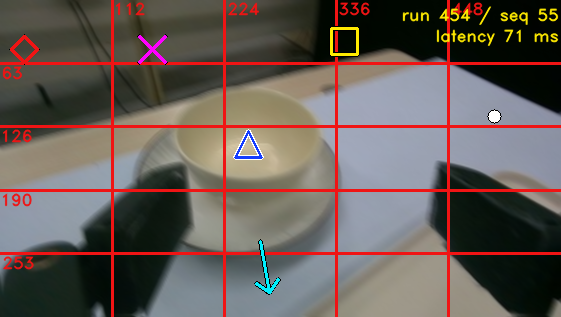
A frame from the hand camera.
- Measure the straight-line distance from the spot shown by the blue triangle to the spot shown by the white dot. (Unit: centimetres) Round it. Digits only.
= 37
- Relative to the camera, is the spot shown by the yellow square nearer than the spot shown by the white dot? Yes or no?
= no
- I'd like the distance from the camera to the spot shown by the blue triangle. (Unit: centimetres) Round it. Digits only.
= 31
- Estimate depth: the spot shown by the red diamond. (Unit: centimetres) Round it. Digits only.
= 101
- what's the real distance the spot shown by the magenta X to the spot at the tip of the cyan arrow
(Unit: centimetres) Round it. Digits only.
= 136
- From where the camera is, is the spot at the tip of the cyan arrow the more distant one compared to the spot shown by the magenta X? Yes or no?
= no
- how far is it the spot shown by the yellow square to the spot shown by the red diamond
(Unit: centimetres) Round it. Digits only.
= 122
